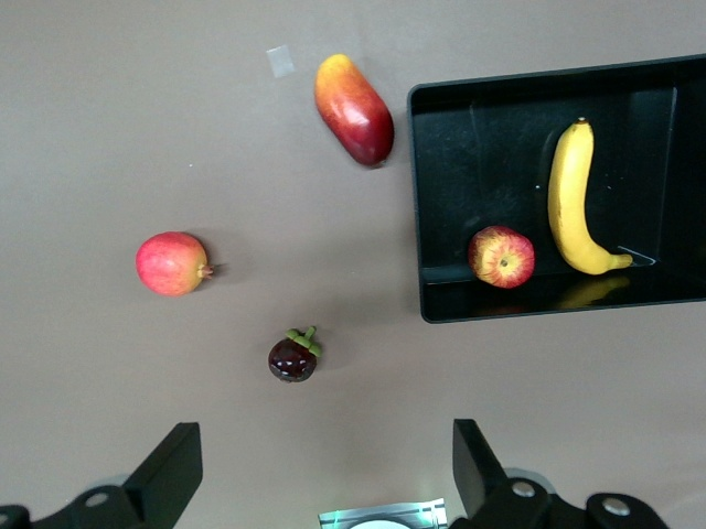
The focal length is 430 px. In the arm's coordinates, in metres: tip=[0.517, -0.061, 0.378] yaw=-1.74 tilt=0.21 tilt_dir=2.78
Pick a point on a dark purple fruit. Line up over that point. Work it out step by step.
Dark purple fruit: pixel (293, 357)
Going straight down, the gripper lands at: (360, 228)
Gap right in the picture ≈ -0.084 m
Gap up in the picture ≈ -0.152 m
Picture right, in the arm's axes = (cos(yaw), sin(yaw)) = (cos(-1.74), sin(-1.74)) = (-0.168, -0.986)
Picture up, in the arm's axes = (-sin(yaw), cos(yaw)) = (0.986, -0.168)
Move = gap right * picture right + gap up * picture up = -0.084 * (-0.168, -0.986) + (-0.152) * (0.986, -0.168) = (-0.136, 0.108) m
New position = tip + move = (0.517, -0.061) + (-0.136, 0.108) = (0.381, 0.047) m
Distance to move = sqrt((-0.136)^2 + 0.108^2) = 0.174 m
Lined up to begin with (within 0.02 m)? 0.174 >= 0.02, so no
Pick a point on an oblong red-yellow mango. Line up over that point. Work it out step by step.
Oblong red-yellow mango: pixel (354, 109)
Going straight down, the gripper lands at: (360, 228)
Gap right in the picture ≈ -0.002 m
Gap up in the picture ≈ 0.136 m
Picture right, in the arm's axes = (cos(yaw), sin(yaw)) = (cos(-1.74), sin(-1.74)) = (-0.168, -0.986)
Picture up, in the arm's axes = (-sin(yaw), cos(yaw)) = (0.986, -0.168)
Move = gap right * picture right + gap up * picture up = -0.002 * (-0.168, -0.986) + 0.136 * (0.986, -0.168) = (0.134, -0.021) m
New position = tip + move = (0.517, -0.061) + (0.134, -0.021) = (0.651, -0.082) m
Distance to move = sqrt(0.134^2 + (-0.021)^2) = 0.136 m
Lined up to begin with (within 0.02 m)? 0.136 >= 0.02, so no
